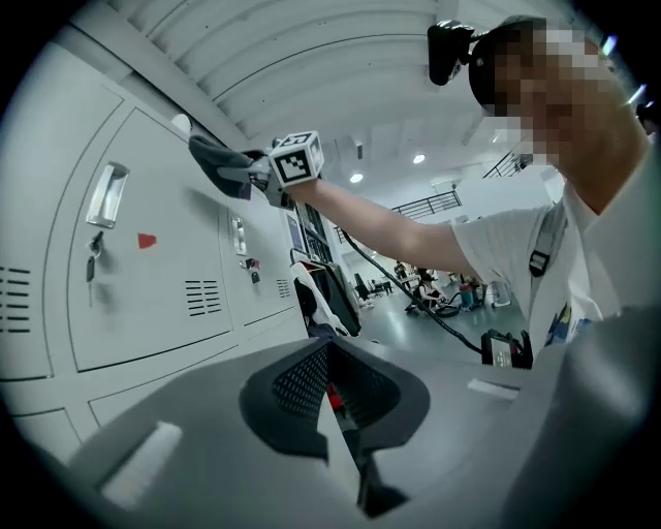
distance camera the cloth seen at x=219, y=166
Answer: About 219 mm
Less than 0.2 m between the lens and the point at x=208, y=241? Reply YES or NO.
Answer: NO
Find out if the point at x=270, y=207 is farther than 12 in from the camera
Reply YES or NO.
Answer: YES
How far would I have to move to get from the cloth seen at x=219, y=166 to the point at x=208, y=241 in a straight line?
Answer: About 142 mm
